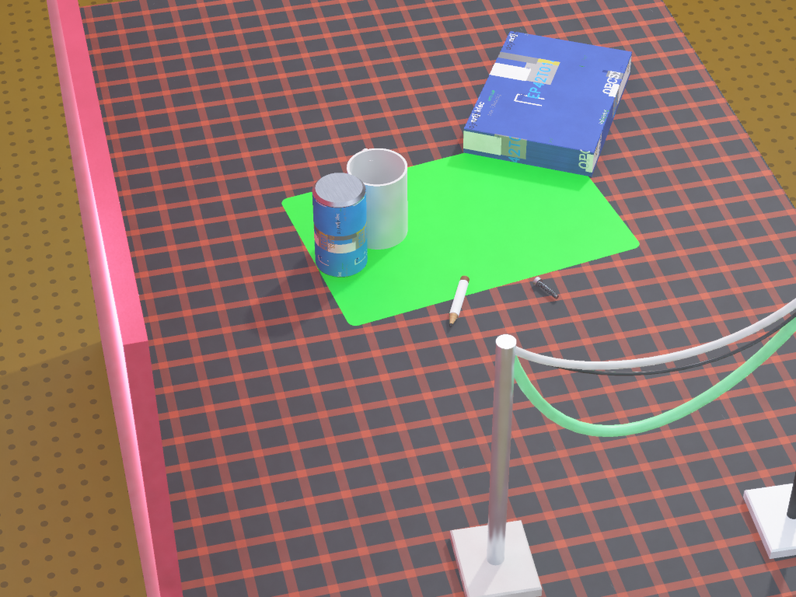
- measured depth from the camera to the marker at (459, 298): 2.22 m.
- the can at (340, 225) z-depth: 2.21 m.
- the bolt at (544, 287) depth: 2.24 m.
